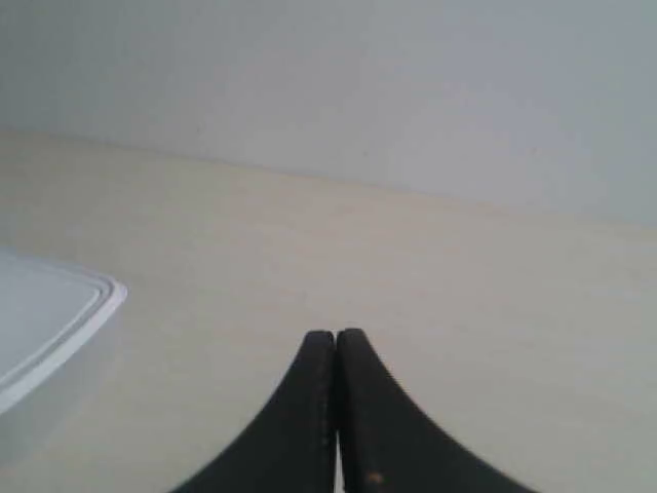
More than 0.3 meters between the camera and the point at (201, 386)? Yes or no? yes
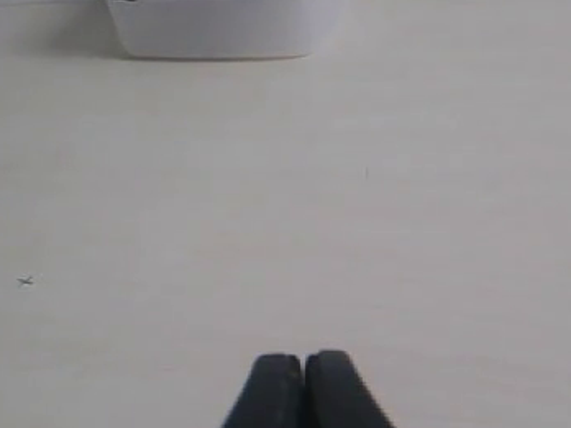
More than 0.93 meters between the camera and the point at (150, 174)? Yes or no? no
